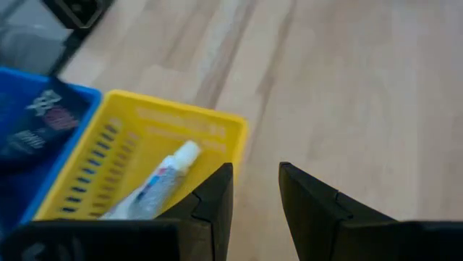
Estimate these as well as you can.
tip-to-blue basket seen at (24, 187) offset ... Left by 19.6cm / down by 6.3cm / forward by 8.0cm
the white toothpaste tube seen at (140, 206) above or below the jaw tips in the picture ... Below
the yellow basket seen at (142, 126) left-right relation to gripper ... Left
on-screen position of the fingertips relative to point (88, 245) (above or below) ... Above
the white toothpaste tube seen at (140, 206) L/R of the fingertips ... Left
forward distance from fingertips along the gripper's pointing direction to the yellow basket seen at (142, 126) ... 9.9cm
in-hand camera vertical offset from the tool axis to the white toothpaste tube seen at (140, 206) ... Down by 6.1cm
